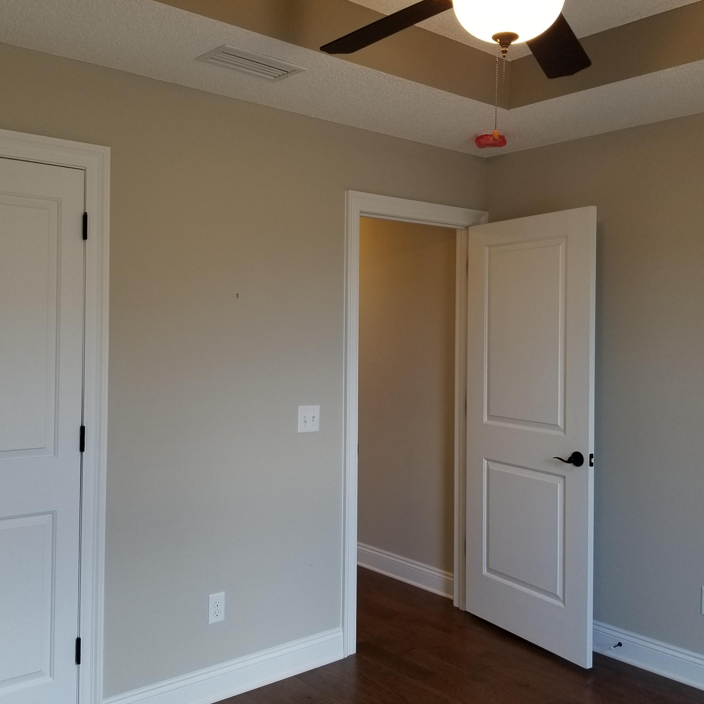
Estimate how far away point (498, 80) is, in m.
1.885
